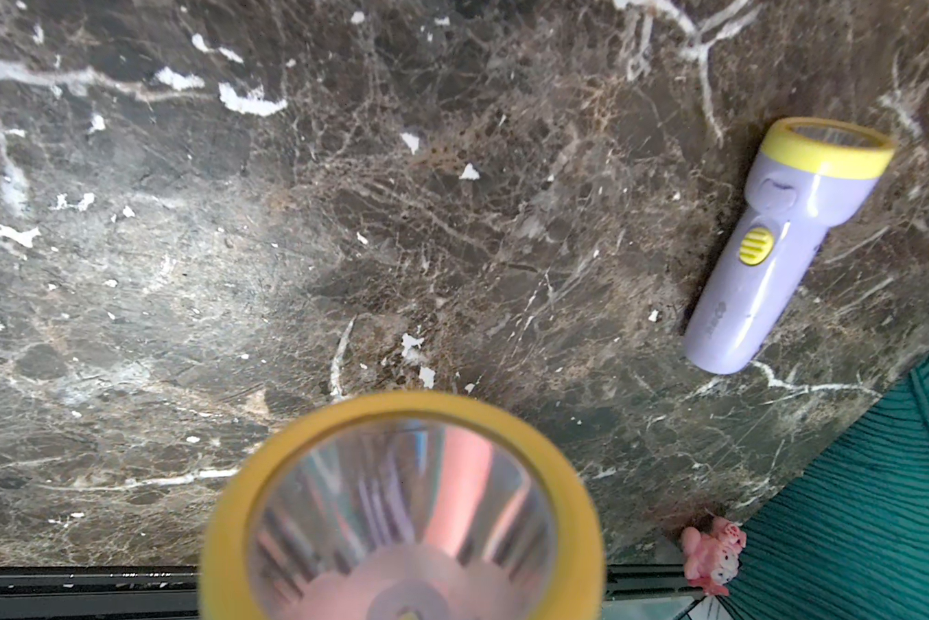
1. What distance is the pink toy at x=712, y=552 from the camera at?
That's 0.44 metres.
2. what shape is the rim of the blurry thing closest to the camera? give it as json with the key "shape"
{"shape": "round"}
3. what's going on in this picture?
a light purple flashlight with a yellow rim lies on a dark marbled surface, with the yellow-rimmed reflector of another one blurry up close, and a small pink figure and some ribbed teal fabric in the lower right.
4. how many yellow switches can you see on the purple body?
there's one yellow switch.
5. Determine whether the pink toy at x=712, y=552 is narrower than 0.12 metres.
yes
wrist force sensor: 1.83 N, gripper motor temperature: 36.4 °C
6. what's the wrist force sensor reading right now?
the wrist force sensor reads 1.83 N.
